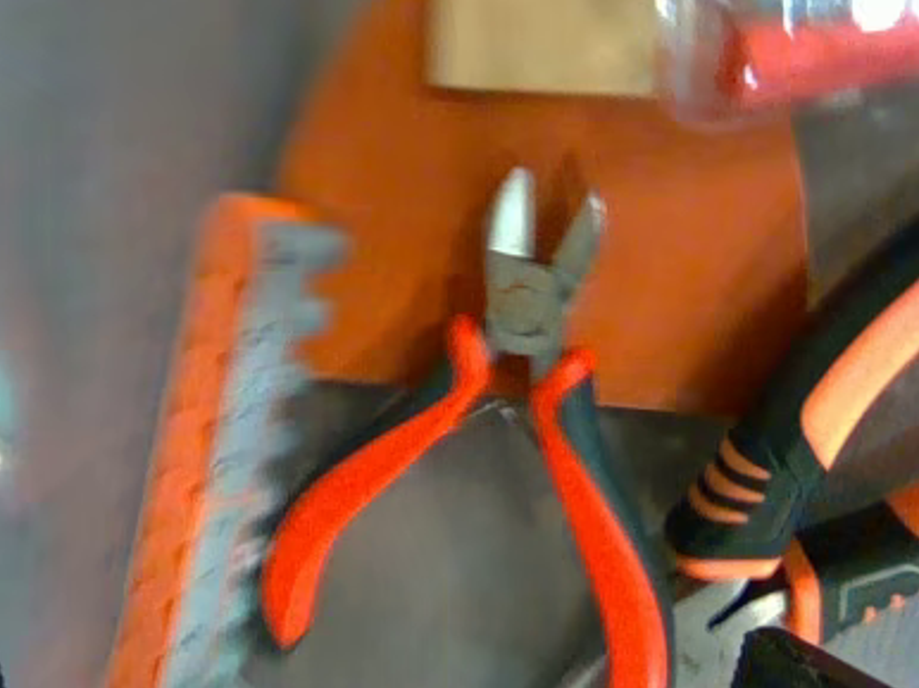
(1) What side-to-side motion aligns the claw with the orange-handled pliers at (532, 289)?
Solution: 28 mm to the right
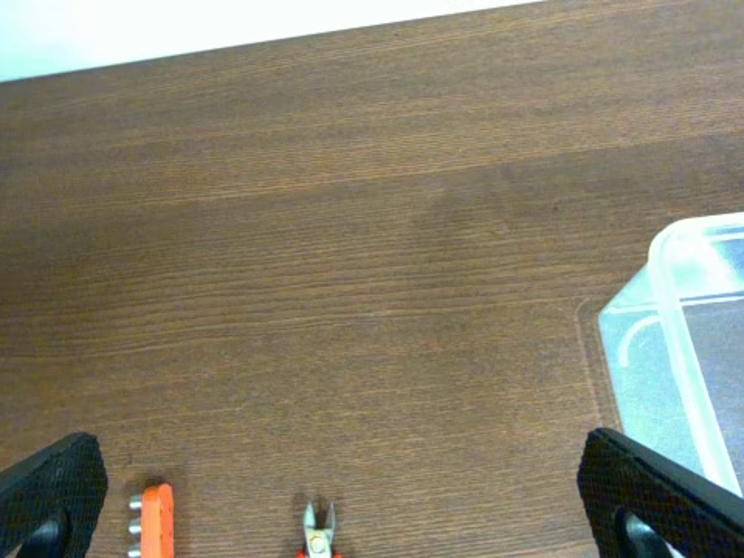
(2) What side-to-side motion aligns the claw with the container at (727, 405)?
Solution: 216 mm to the right
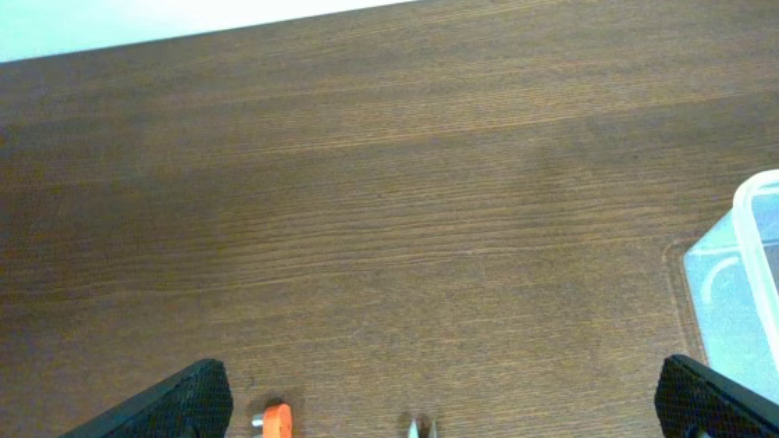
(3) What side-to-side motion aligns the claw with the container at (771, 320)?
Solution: 142 mm to the right
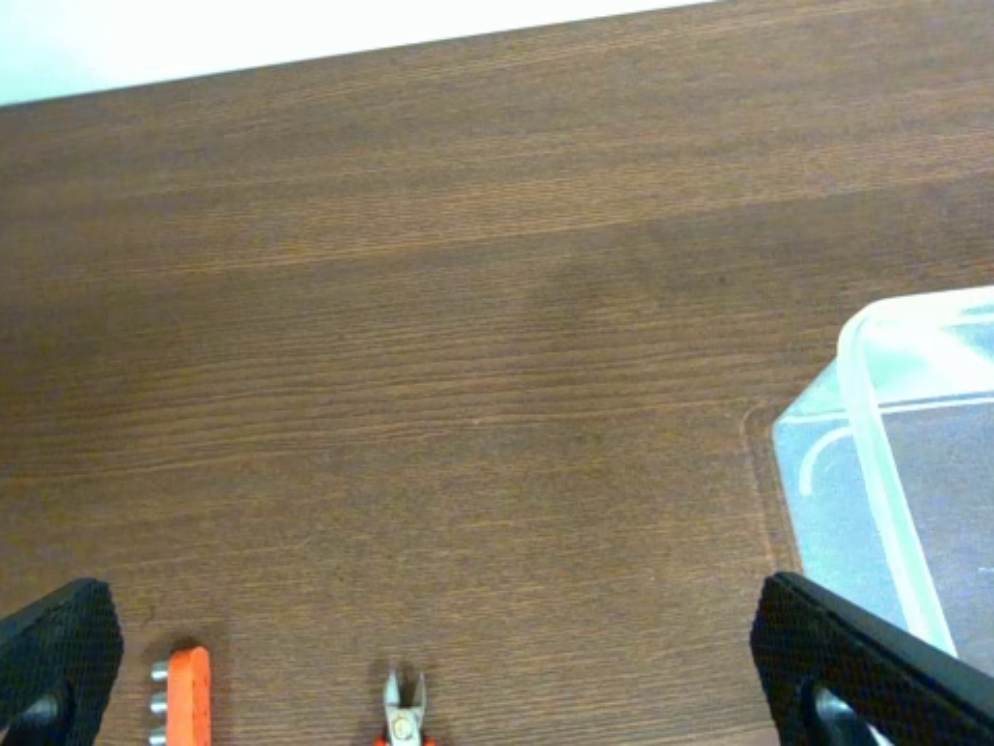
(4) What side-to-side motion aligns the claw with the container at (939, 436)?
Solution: 223 mm to the right
